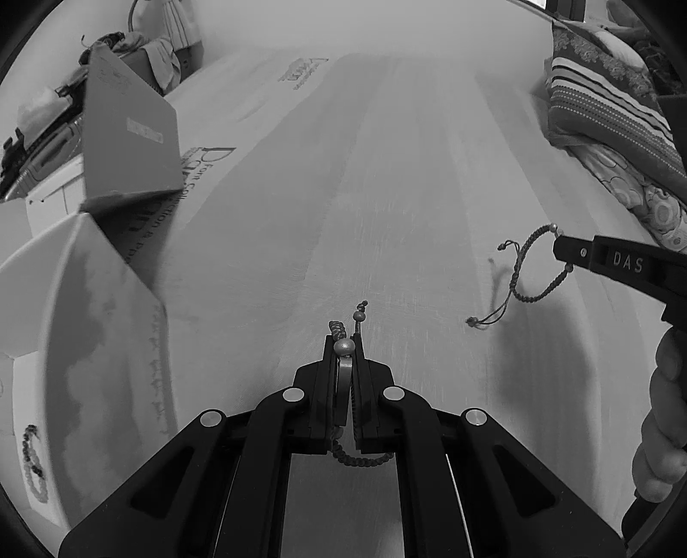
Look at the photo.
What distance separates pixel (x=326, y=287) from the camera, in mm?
The camera is 205mm from pixel (x=326, y=287).
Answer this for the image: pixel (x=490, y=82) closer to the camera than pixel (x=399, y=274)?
No.
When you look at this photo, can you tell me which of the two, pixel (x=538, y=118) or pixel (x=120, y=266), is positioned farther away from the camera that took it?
I'd go with pixel (x=538, y=118).
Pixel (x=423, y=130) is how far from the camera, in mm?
The depth is 389mm.
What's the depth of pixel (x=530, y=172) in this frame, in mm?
353mm.
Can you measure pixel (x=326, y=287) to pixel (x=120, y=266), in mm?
154mm or so.
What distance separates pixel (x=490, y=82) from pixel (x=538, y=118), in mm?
Estimated: 226mm.
